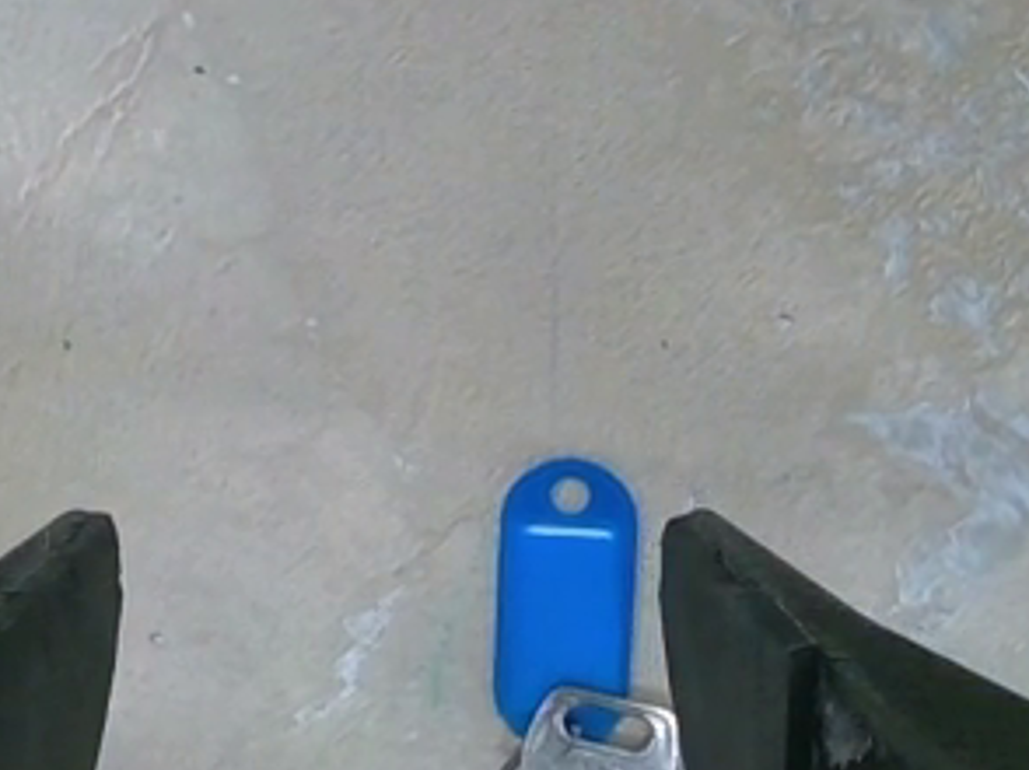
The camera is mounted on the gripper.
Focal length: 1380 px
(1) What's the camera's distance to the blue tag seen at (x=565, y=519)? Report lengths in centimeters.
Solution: approximately 22.1 cm
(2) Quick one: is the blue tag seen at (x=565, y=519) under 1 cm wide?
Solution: nope
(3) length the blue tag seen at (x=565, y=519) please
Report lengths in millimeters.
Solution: approximately 37 mm
